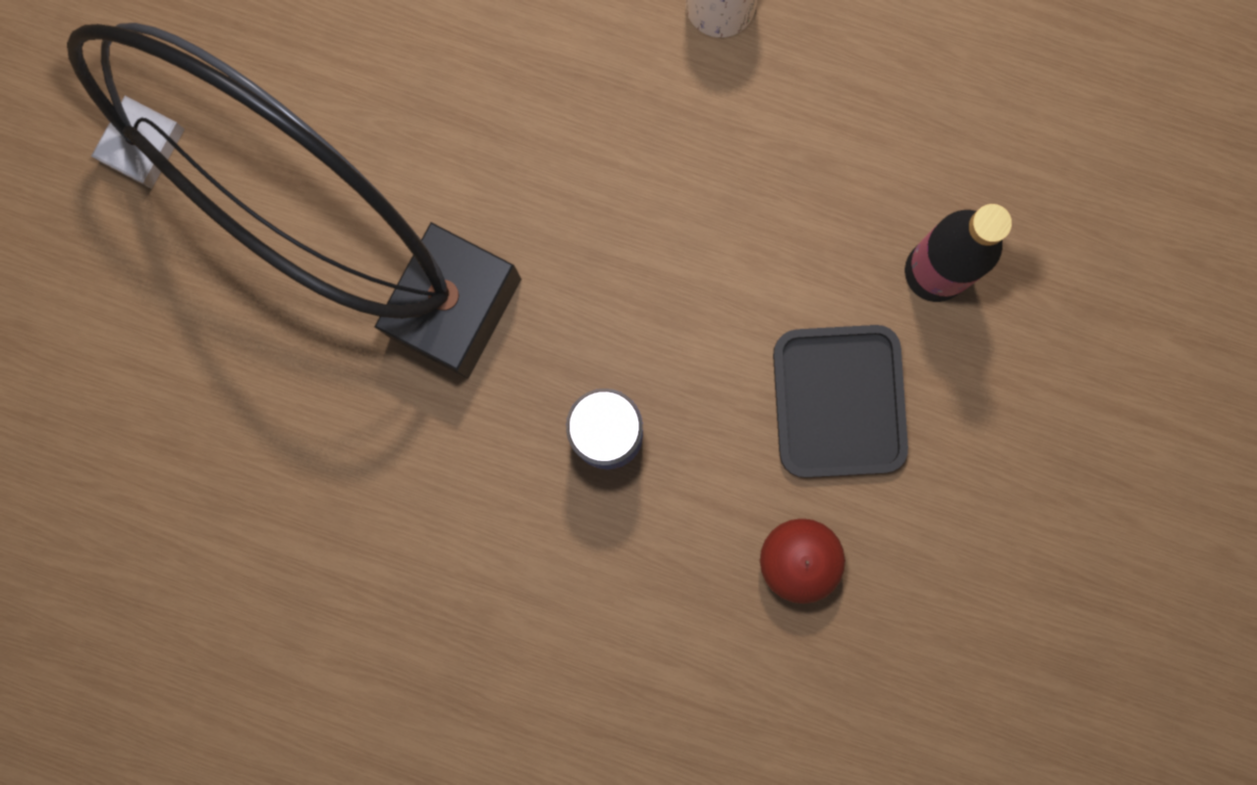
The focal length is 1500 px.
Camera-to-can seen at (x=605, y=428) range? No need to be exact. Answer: It's 1.3 m away.
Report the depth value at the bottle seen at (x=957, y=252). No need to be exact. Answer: Approximately 1.2 m.
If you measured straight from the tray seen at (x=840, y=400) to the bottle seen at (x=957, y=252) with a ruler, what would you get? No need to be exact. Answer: Somewhere around 0.2 m.
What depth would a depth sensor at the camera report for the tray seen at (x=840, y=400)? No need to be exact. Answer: The depth is 1.4 m.
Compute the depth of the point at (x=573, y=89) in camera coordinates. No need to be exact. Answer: Somewhere near 1.4 m.
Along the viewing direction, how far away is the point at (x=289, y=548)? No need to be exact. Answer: That's 1.4 m.
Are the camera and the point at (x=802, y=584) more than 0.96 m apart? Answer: Yes
